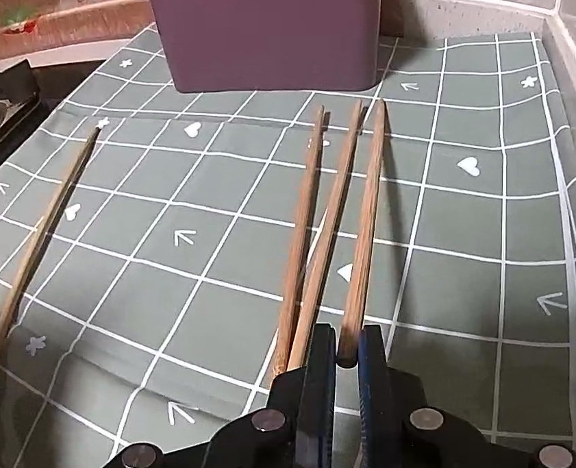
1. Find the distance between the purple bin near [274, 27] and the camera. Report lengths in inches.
Estimated at 11.5 inches.
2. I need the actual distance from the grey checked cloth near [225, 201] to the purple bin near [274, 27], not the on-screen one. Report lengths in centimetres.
14.4 centimetres or so.
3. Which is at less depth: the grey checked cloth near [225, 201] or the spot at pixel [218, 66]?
The grey checked cloth near [225, 201] is closer.
